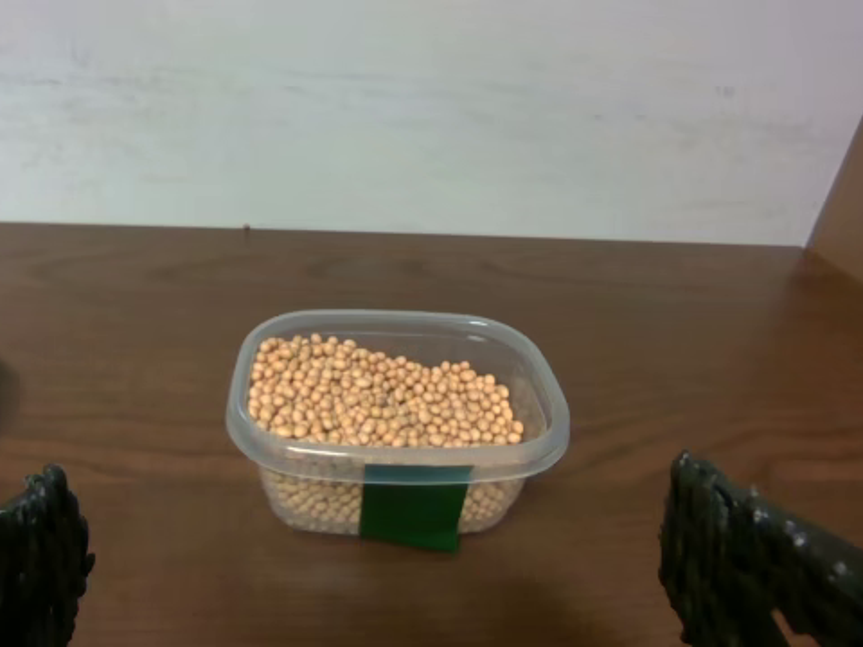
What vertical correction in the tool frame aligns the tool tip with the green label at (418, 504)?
It's 4.5 inches down.
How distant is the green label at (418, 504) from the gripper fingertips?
Estimated at 7.0 inches.
